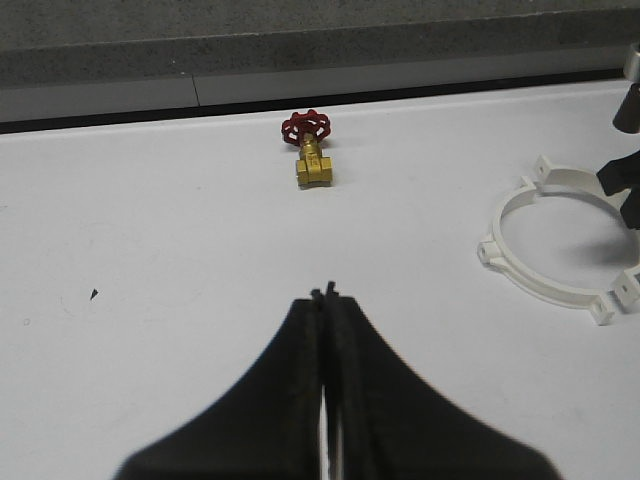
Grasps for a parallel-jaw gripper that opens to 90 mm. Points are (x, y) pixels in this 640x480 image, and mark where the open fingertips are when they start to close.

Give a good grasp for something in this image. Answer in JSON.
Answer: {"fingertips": [[289, 158], [329, 152]]}

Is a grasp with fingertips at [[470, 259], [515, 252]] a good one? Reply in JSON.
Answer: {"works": true}

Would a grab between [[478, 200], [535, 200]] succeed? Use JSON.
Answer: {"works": false, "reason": "slips"}

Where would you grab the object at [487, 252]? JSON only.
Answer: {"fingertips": [[468, 247], [507, 239]]}

